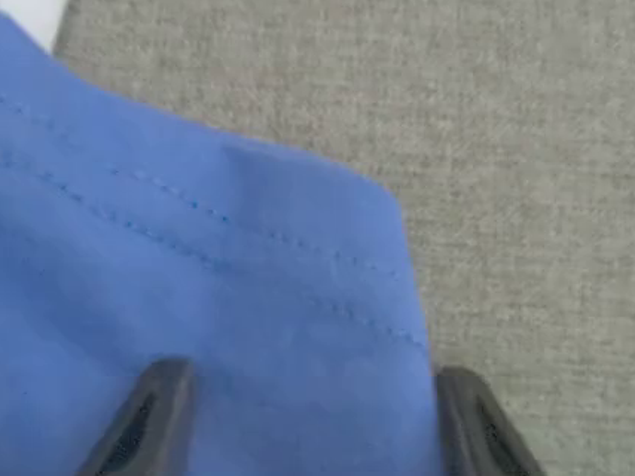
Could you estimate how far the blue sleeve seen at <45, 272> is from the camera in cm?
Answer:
Estimated at 9 cm.
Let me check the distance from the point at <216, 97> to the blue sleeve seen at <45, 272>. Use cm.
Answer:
It comes to 4 cm.
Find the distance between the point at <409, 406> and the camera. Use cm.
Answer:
Approximately 9 cm.
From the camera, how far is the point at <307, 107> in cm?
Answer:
It's about 11 cm away.
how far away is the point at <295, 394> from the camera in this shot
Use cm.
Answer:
I'd estimate 9 cm.
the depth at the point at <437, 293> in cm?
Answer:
I'd say 10 cm.
